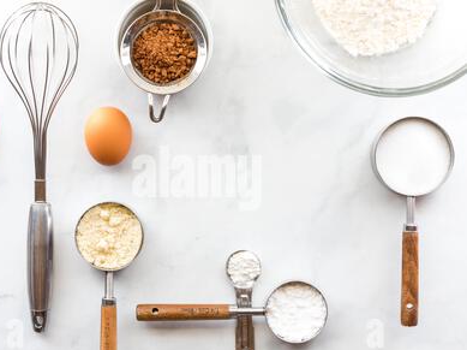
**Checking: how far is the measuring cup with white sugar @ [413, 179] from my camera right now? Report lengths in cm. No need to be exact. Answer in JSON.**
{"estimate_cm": 103}

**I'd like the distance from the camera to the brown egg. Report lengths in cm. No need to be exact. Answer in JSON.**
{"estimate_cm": 101}

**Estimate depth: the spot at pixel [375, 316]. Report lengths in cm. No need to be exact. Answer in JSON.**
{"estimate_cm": 105}

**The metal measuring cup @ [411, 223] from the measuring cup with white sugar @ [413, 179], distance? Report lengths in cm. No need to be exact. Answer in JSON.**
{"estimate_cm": 4}

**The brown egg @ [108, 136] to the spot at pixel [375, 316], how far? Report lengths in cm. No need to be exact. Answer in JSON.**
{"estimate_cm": 32}

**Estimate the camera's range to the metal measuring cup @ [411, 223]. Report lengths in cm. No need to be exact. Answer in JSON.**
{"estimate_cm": 103}

